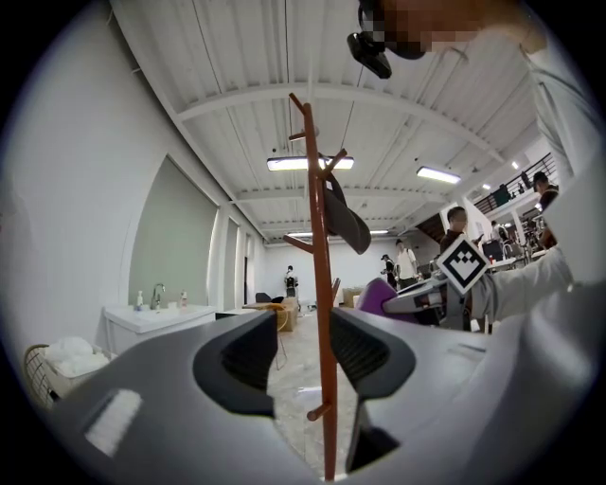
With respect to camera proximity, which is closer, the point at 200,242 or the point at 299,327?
the point at 200,242

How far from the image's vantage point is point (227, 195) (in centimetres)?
264.9

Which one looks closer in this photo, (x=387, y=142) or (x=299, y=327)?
(x=387, y=142)

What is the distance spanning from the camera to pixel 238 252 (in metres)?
3.172

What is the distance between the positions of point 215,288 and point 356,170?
3.122 metres

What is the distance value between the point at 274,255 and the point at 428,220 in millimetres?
5322

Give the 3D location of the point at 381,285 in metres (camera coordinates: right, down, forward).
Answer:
(0.149, 0.088, 0.251)

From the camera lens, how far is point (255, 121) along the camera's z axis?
134.3 centimetres

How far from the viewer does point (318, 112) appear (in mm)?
1290

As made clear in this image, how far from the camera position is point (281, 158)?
162.4cm

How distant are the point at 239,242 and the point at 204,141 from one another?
7.482ft

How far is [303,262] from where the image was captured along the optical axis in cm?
447.2

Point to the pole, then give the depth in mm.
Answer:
(322,314), 243 mm

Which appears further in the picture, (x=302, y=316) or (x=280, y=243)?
(x=280, y=243)

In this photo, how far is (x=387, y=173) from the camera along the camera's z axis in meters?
2.292

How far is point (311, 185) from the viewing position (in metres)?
0.323

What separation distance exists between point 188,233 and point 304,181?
6.775 ft

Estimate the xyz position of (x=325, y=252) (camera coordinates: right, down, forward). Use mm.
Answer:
(40, 23, 275)
